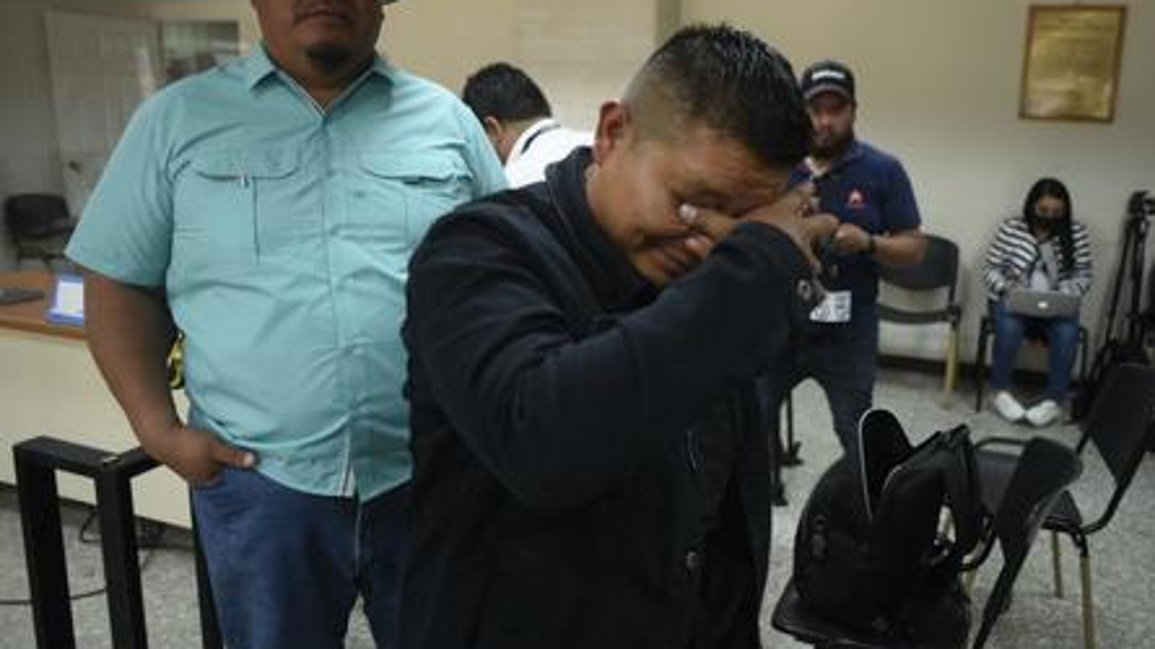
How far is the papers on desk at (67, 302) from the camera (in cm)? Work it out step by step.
Edge pixels: (65, 272), (65, 324)
True span ~ 16.7 cm
Apparent span = 324 - 272 = 52 px
Focal length ~ 850 px
Depth = focal length * true span / apparent span = 850 * 16.7 / 52 = 273.0 cm
